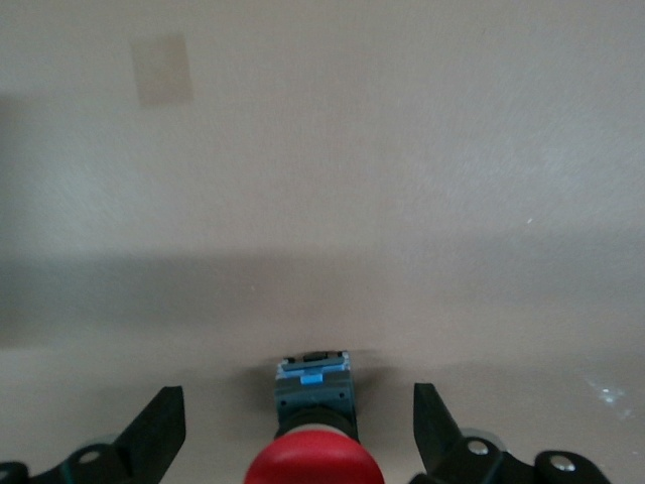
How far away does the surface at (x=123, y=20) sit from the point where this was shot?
6.4 inches
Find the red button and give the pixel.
(x=313, y=458)
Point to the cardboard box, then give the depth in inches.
I can't tell, because I don't see any cardboard box.
